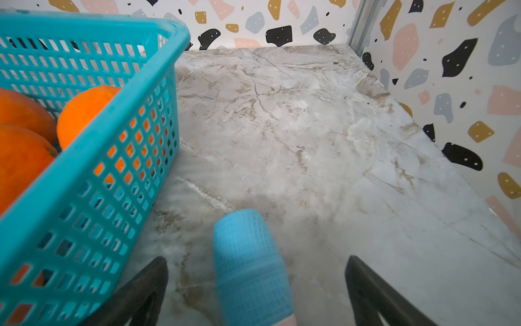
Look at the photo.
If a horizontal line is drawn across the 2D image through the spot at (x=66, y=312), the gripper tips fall above it.
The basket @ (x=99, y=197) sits 3.5 inches from the gripper's fingertips.
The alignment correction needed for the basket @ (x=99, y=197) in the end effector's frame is 3.3 inches to the left and 1.1 inches up.
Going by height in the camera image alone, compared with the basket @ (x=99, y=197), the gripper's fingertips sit lower.
